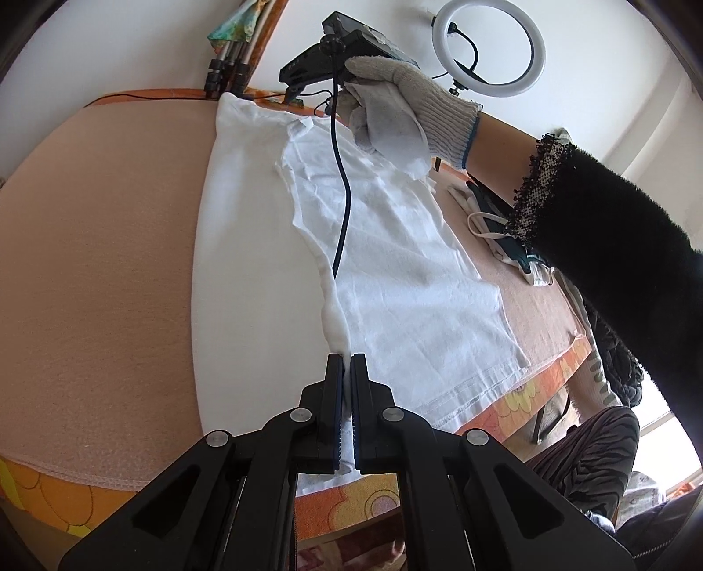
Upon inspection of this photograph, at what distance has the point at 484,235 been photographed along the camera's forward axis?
1.338ft

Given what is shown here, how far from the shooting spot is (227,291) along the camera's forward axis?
162 mm

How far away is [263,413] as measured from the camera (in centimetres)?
12.9

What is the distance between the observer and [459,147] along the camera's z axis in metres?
0.182

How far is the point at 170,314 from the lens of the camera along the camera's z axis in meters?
0.139

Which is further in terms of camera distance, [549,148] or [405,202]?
[405,202]

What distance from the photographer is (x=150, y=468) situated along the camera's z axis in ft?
0.280

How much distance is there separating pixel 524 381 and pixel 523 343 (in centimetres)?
6.4

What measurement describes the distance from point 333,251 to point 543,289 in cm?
51.1

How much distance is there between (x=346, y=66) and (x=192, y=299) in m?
0.245

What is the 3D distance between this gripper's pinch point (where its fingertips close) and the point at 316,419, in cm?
5.7

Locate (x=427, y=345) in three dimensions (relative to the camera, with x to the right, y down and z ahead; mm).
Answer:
(66, 44, 213)

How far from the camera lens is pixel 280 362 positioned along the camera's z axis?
152 mm

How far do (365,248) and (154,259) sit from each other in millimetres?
175

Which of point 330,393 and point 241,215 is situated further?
point 241,215

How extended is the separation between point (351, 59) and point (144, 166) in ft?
0.761

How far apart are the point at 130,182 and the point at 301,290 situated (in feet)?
0.656

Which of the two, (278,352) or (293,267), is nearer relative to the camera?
(278,352)

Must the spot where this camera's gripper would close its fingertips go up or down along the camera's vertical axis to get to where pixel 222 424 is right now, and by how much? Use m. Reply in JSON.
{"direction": "down", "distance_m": 0.034}

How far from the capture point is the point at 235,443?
6.4cm

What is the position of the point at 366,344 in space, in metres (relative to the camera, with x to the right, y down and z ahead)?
(0.014, 0.037, 0.186)

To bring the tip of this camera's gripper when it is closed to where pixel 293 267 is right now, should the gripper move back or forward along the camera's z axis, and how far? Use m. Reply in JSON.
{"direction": "forward", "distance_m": 0.066}

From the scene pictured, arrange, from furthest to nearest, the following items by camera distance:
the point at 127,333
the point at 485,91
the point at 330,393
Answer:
the point at 485,91, the point at 127,333, the point at 330,393

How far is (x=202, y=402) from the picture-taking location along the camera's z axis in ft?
0.386

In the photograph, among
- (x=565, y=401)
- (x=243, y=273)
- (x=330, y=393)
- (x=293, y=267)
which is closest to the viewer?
(x=330, y=393)

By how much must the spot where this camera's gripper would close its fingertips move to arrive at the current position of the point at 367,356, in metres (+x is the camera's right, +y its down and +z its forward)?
(0.015, 0.010, 0.049)

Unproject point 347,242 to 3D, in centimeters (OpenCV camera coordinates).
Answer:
(0.0, -4.4, 23.7)
